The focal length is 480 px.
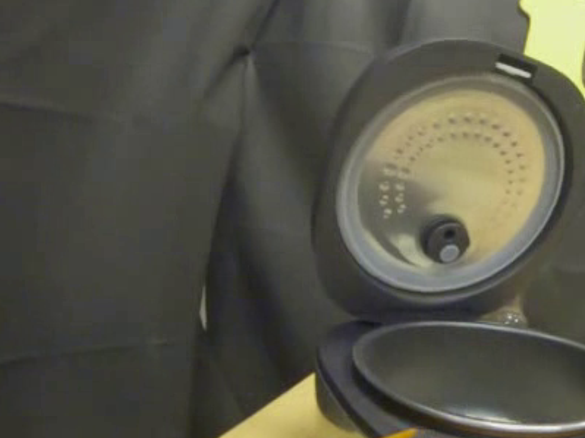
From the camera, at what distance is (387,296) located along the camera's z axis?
393mm

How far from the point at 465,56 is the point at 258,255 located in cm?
64.3

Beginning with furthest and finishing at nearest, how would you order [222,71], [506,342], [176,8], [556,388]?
1. [222,71]
2. [176,8]
3. [506,342]
4. [556,388]

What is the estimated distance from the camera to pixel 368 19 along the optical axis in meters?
0.858

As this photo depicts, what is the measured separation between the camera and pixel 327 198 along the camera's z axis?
1.147 feet

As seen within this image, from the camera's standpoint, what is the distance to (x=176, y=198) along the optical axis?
77.9 cm

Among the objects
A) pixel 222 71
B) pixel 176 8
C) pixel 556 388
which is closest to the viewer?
pixel 556 388

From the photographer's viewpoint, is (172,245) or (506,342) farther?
(172,245)

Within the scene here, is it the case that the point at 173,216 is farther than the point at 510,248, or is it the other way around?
the point at 173,216

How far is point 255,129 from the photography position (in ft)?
2.944

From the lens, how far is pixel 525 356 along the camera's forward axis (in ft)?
1.233

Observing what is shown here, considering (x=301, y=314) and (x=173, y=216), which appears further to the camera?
(x=301, y=314)

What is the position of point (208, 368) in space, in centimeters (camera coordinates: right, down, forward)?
(-19.2, 31.5, 87.9)

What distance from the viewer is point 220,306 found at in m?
0.901

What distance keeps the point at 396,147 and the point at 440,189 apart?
66mm

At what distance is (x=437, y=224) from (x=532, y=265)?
12.6cm

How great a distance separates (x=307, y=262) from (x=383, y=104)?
0.580m

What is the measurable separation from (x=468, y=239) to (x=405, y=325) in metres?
0.104

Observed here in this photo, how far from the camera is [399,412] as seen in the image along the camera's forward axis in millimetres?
244

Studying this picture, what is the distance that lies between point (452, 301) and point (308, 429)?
0.724ft

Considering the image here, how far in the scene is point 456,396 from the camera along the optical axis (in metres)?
0.370

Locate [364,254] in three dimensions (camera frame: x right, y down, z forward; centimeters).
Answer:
(5.9, 3.2, 38.1)

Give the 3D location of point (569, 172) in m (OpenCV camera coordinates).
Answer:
(0.255, -0.051, 0.376)
